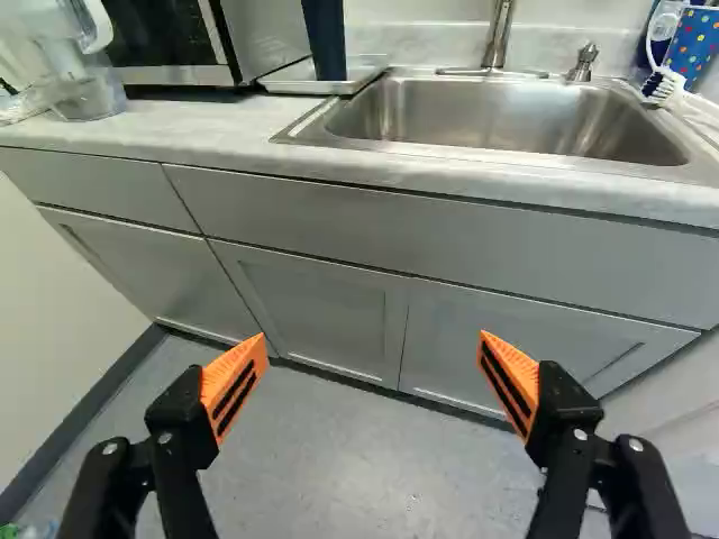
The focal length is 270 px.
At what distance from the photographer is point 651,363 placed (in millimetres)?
460

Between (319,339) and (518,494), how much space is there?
2.373ft

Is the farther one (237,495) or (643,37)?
(237,495)

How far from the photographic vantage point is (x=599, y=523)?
2.201ft

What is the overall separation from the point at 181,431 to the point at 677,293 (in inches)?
21.50

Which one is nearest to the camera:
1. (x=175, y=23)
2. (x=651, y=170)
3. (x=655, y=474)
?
(x=655, y=474)

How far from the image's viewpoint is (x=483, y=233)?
36.7 cm

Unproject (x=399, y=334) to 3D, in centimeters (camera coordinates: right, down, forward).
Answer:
(6.9, 12.8, 64.1)

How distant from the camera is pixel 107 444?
0.335 feet

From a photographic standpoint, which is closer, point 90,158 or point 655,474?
point 655,474

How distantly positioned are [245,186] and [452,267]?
0.352 metres

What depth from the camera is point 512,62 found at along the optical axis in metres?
0.658

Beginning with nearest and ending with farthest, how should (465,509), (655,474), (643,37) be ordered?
(655,474)
(643,37)
(465,509)

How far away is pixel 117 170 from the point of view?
0.490m

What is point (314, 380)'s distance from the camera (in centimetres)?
98.6

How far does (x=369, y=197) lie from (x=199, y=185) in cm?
30.0

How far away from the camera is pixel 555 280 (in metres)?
0.391

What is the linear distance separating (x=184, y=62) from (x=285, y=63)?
21.8 cm

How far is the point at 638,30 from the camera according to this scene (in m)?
0.560

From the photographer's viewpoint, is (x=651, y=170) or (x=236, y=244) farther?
(x=236, y=244)

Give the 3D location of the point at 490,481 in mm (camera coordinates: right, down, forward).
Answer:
(353, 590, 784)

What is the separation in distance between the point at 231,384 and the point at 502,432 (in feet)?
3.236

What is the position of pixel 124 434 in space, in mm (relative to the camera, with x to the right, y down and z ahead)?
(-819, 512, 876)
